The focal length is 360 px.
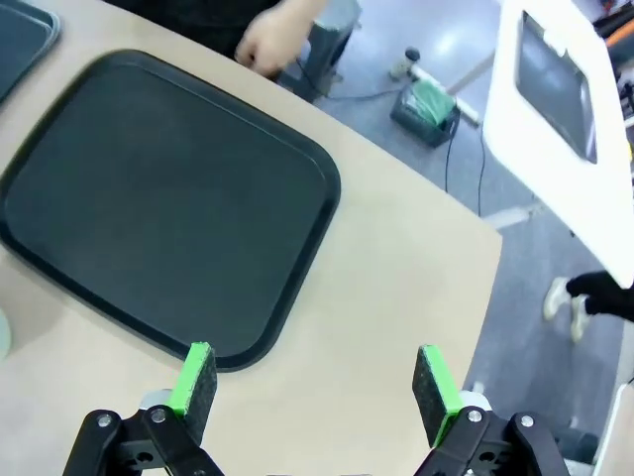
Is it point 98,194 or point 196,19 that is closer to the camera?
point 98,194

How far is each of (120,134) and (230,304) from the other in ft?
0.717

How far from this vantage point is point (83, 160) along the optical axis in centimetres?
31.3

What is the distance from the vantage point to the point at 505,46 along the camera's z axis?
61.0cm

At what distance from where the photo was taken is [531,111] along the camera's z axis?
1.936 feet

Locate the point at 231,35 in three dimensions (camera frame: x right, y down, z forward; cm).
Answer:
(-12.8, -31.2, 45.3)

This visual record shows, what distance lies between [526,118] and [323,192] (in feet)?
1.564

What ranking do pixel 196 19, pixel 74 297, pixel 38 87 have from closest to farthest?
pixel 74 297 → pixel 38 87 → pixel 196 19

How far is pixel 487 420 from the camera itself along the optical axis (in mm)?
83

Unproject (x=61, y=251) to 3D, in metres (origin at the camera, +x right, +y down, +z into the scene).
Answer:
(-0.256, 0.005, 0.292)

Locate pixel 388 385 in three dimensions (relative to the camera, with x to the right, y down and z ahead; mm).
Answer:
(80, 157, 379)

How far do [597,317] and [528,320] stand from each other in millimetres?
806

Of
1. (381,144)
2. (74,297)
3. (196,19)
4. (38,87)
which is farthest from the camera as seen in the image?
(381,144)

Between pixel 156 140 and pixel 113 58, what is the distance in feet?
0.429

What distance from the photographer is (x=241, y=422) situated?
1.060ft

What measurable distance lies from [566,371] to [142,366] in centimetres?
215.2

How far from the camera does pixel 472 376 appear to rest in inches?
55.55

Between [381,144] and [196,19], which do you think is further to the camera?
[381,144]

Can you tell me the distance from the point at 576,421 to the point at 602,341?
0.580 metres

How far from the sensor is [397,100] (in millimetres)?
1514

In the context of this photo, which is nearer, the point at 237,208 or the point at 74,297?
the point at 74,297

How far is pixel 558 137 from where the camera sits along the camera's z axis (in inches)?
23.90

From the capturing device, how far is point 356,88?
4.871ft
